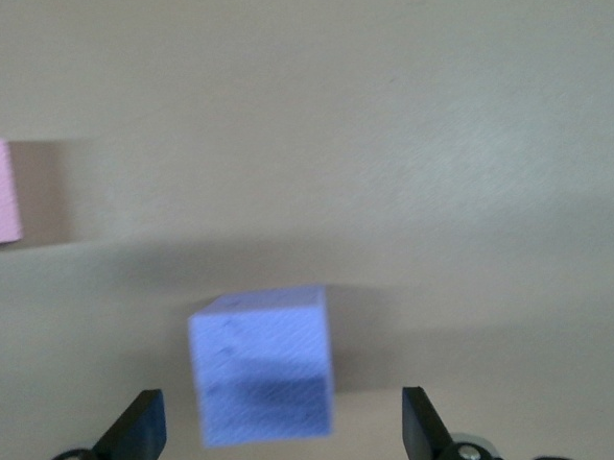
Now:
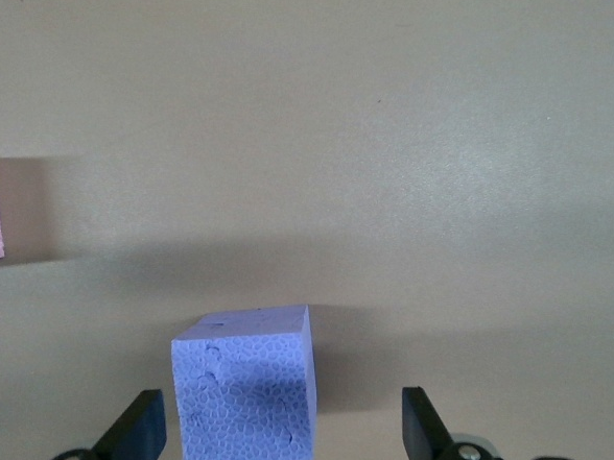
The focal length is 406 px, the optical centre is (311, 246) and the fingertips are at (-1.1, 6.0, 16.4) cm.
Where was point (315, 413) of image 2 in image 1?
[332, 388]
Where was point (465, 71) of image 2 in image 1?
[478, 48]
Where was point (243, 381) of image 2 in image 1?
[261, 356]
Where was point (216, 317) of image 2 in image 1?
[232, 296]
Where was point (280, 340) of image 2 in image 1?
[296, 316]
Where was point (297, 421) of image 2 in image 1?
[314, 396]
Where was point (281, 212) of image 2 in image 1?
[296, 191]
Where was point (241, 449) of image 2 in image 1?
[261, 422]
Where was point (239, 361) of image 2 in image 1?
[257, 336]
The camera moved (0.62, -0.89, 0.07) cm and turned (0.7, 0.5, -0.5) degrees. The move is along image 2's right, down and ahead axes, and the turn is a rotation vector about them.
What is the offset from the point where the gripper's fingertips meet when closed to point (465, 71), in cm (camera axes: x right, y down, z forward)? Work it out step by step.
Same point in image 1: (478, 48)
Lens distortion: small
Corrected for the turn = (478, 48) rotated by (-0.7, -0.5, 0.5) degrees = (475, 56)
Parallax in y = 56 - 71 = -15 px
Pixels from centre = 56 - 246 = -190 px
Depth = (focal length * move down - pixels from centre * move ahead) / parallax = (406 * (-0.89) - (-190) * 0.07) / (-15) = (-361.34 - (-13.3)) / (-15) = -348.04 / (-15) = 23.2 cm
Right of the camera: about 8.9 cm
Down from the camera: about -10.2 cm
From the fingertips = (right, down, depth) - fingertips = (8.9, -10.2, 23.2) - (-1.1, 6.0, 16.4) = (10.0, -16.2, 6.8) cm
Is that point where the fingertips would close? no
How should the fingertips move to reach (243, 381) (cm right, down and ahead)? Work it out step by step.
Same point in image 1: (261, 356)
Lens distortion: small
Corrected for the turn = (261, 356) rotated by (-0.7, -0.5, 0.5) degrees = (256, 361)
Parallax in y = 361 - 381 = -20 px
Pixels from centre = 361 - 246 = 115 px
Depth = (focal length * move down - pixels from centre * move ahead) / parallax = (406 * (-0.89) - 115 * 0.07) / (-20) = (-361.34 - 8.05) / (-20) = -369.39 / (-20) = 18.5 cm
Right of the camera = (x - centre x) * depth / focal length = (243 - 311) * 18.5 / 406 = -3.1 cm
Down from the camera = (y - centre y) * depth / focal length = (381 - 246) * 18.5 / 406 = 6.2 cm
From the fingertips = (right, down, depth) - fingertips = (-3.1, 6.2, 18.5) - (-1.1, 6.0, 16.4) = (-2.0, 0.2, 2.1) cm
Is that point where the fingertips would close? no
